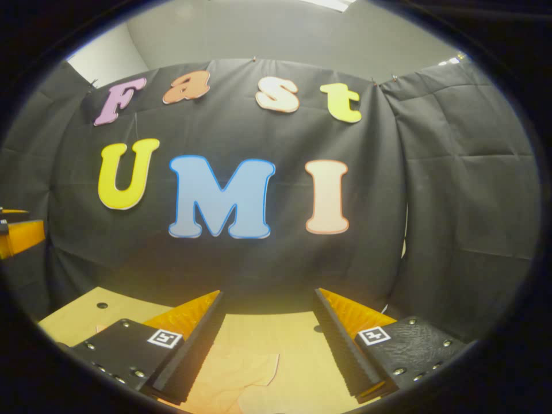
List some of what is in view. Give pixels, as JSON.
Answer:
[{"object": "sleeve", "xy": [238, 373]}]

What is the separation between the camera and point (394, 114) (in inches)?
24.60

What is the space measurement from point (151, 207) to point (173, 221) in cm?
11.1

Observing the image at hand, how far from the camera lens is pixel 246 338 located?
41.9 cm

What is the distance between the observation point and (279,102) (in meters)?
0.65

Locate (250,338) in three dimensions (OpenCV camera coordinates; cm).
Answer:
(-7.2, 45.9, 42.1)

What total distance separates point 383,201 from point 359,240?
0.20 meters

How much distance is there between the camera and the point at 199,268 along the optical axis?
1.938 feet

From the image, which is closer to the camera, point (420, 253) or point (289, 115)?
point (420, 253)

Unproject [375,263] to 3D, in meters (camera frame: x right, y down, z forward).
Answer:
(0.406, 0.252, 0.630)

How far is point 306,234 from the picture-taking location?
667mm

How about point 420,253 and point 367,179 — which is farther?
point 367,179

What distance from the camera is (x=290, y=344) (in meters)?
0.40

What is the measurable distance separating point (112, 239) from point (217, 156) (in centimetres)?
58.2

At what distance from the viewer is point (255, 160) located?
2.098 feet

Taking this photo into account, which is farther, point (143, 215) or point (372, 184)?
point (372, 184)

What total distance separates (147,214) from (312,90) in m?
0.92

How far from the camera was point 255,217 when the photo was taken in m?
0.64
